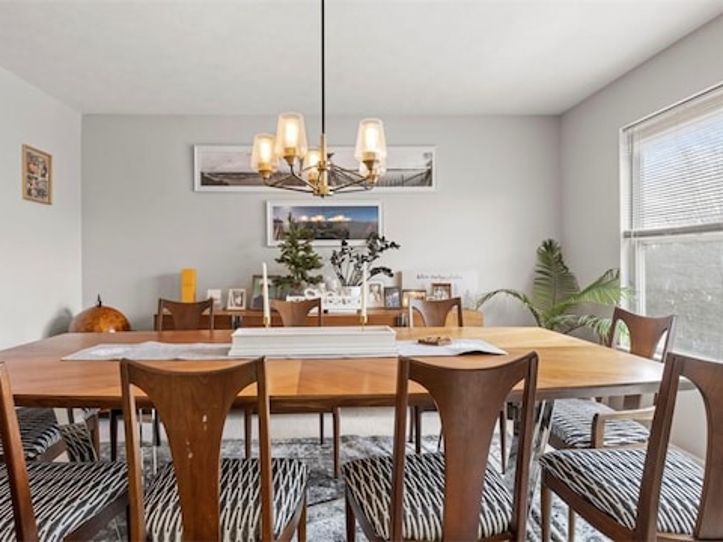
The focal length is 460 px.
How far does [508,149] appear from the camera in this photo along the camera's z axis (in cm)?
433

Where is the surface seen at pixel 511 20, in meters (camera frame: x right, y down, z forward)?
(0.82, -1.39, 2.60)

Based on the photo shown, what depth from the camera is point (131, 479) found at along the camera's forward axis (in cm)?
110

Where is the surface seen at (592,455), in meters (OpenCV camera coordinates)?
(0.79, 0.63, 1.62)

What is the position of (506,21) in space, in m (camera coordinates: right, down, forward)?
(0.80, -1.39, 2.61)

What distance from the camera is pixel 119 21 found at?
2427 mm

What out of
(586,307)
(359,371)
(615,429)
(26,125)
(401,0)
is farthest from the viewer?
(586,307)

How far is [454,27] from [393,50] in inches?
16.0

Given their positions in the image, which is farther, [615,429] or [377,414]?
[377,414]

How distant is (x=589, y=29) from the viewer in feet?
8.96

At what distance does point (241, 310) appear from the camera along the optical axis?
384 cm

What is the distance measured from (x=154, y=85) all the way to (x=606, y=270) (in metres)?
3.77

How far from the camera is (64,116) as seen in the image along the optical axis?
146 inches

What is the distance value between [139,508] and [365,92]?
3244mm

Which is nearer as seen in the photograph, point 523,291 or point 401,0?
point 401,0

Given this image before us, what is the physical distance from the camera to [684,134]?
3030 mm

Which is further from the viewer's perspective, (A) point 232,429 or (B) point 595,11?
(A) point 232,429

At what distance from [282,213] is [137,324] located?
1.68 metres

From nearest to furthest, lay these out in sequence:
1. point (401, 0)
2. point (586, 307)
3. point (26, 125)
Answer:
point (401, 0) → point (26, 125) → point (586, 307)

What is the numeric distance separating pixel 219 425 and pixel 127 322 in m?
3.09

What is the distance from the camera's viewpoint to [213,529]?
1.10 meters

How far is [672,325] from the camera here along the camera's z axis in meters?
2.07

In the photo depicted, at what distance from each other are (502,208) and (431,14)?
221cm
